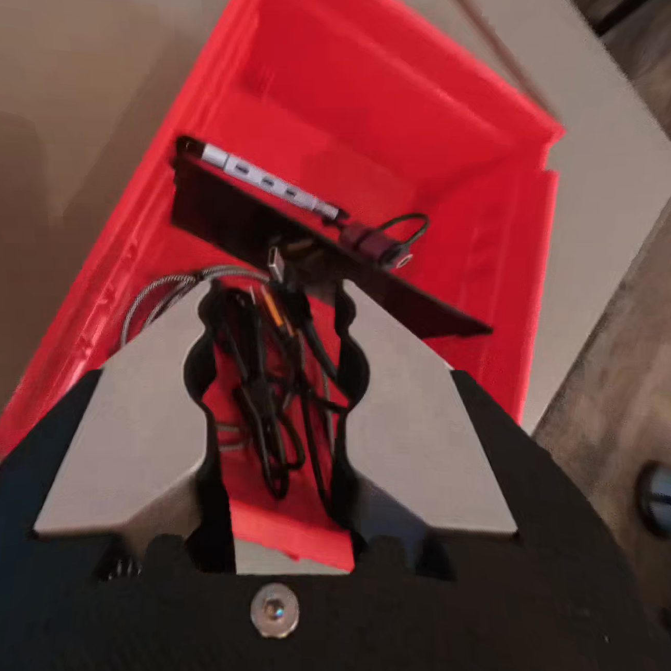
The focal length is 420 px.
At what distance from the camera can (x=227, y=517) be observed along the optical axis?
19.6 centimetres

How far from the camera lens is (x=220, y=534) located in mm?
212

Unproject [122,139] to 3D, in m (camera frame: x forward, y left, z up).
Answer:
(0.248, 0.140, 0.127)

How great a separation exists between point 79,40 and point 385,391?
1.020 ft

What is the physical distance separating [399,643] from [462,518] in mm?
23

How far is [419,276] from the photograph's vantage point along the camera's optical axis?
335 mm

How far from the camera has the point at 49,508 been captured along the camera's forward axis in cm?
6.1

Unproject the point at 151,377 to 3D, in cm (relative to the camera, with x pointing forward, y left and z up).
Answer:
(8.7, 4.1, -0.9)

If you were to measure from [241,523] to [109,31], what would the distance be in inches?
12.49

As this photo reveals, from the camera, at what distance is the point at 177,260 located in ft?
0.819

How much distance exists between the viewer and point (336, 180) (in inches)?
12.58

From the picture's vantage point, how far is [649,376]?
169.0 cm

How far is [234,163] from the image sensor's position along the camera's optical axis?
7.10 inches

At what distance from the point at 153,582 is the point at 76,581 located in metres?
0.012

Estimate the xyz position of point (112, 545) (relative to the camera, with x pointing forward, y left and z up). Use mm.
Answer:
(59, 33, -31)

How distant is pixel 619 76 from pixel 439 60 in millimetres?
420

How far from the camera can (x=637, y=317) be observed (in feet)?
5.642
